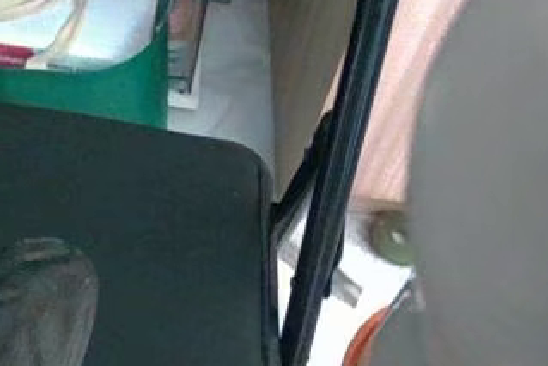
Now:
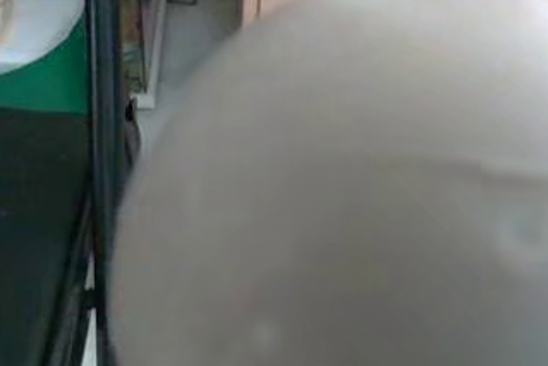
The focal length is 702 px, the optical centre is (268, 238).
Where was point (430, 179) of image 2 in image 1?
out of view
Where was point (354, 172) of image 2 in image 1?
out of view
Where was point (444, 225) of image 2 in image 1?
out of view
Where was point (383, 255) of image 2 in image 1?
out of view
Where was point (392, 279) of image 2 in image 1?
out of view
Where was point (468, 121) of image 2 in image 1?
out of view
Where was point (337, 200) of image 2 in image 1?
out of view
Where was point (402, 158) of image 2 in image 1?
out of view
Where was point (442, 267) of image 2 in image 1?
out of view
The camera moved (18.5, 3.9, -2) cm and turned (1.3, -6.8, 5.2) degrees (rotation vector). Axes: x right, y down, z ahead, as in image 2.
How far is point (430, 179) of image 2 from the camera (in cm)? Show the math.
In image 1: out of view, so can't triangulate
Estimated depth ≈ 8.2 cm
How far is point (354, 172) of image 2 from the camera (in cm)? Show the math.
In image 1: out of view, so can't triangulate
Estimated depth ≈ 8.1 cm
